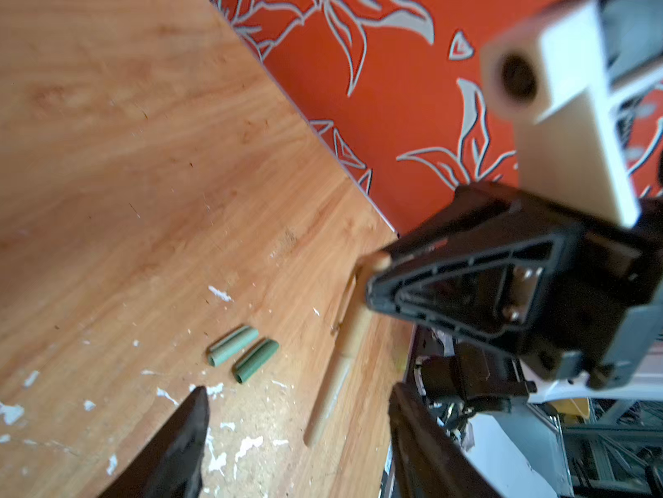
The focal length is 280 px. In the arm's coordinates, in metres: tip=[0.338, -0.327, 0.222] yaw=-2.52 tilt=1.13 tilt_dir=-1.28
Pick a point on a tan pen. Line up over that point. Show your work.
Tan pen: pixel (354, 325)
Spot straight below the gripper: (157, 417)
Gap right in the image ≈ 0.049 m
Gap up in the image ≈ 0.035 m
Image right, in the arm's axes = (cos(yaw), sin(yaw)) = (cos(-2.52), sin(-2.52)) = (-0.813, -0.582)
Image up, in the arm's axes = (-sin(yaw), cos(yaw)) = (0.582, -0.813)
Move = gap right × image right + gap up × image up = 0.049 × (-0.813, -0.582) + 0.035 × (0.582, -0.813) = (-0.019, -0.057) m
Goal = tip + move = (0.338, -0.327) + (-0.019, -0.057) = (0.319, -0.384) m
Distance to move = √((-0.019)² + (-0.057)²) = 0.060 m
Already lined up (within 0.02 m)? 0.060 ≥ 0.02, so no
